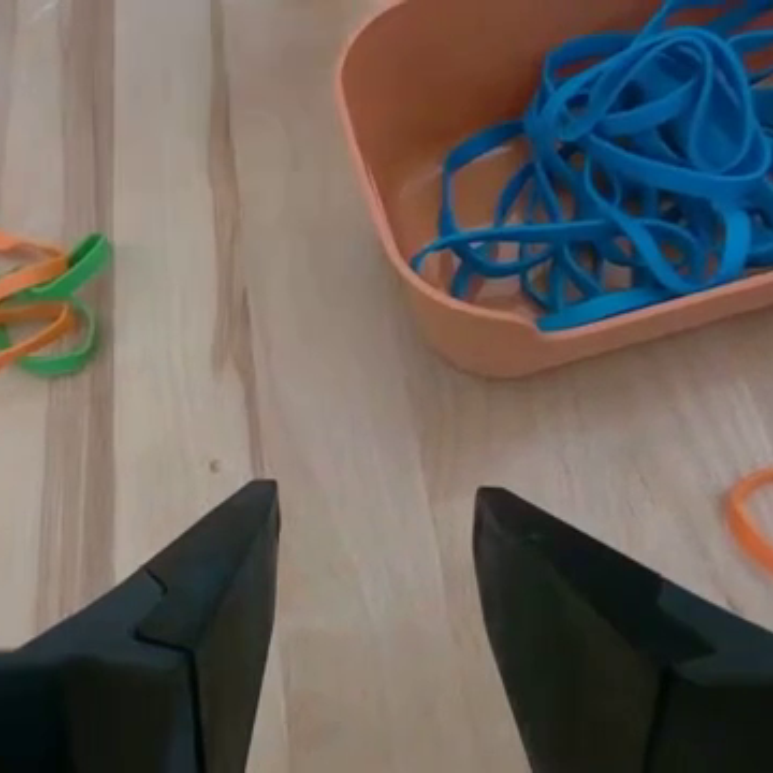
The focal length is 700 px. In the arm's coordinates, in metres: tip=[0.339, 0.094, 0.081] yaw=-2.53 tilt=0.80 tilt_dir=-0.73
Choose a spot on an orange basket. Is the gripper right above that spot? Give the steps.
Orange basket: pixel (445, 54)
Going straight down, the gripper lands at: (431, 587)
Gap right in the picture ≈ 0.016 m
Gap up in the picture ≈ 0.146 m
Picture right, in the arm's axes = (cos(yaw), sin(yaw)) = (cos(-2.53), sin(-2.53)) = (-0.819, -0.574)
Picture up, in the arm's axes = (-sin(yaw), cos(yaw)) = (0.574, -0.819)
Move = gap right × picture right + gap up × picture up = 0.016 × (-0.819, -0.574) + 0.146 × (0.574, -0.819) = (0.071, -0.129) m
Target = tip + move = (0.339, 0.094) + (0.071, -0.129) = (0.410, -0.035) m
Length of the move = √(0.071² + (-0.129)²) = 0.147 m
Lined up (within 0.02 m)? 0.147 ≥ 0.02, so no
